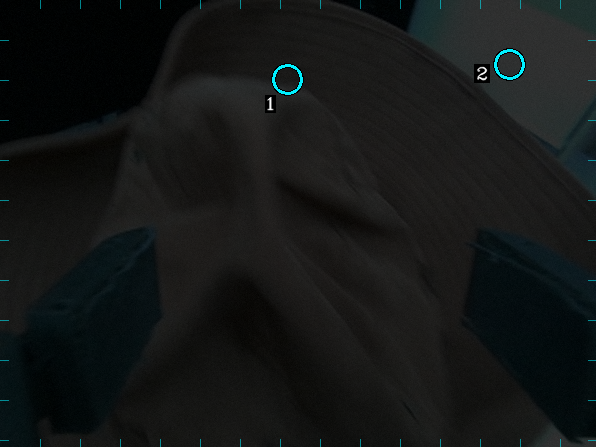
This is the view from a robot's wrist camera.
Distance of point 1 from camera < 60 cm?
Yes.
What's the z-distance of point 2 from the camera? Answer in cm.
125.7
